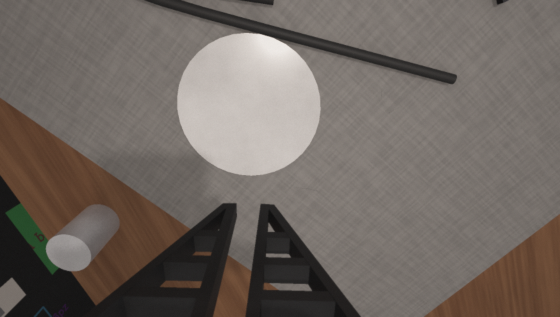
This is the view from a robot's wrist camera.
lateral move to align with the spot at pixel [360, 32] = 6 centimetres to the right.
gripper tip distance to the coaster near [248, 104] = 13 centimetres.
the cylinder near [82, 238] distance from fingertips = 17 centimetres.
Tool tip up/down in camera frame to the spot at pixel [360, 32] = Up.
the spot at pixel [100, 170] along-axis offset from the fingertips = 13 centimetres.
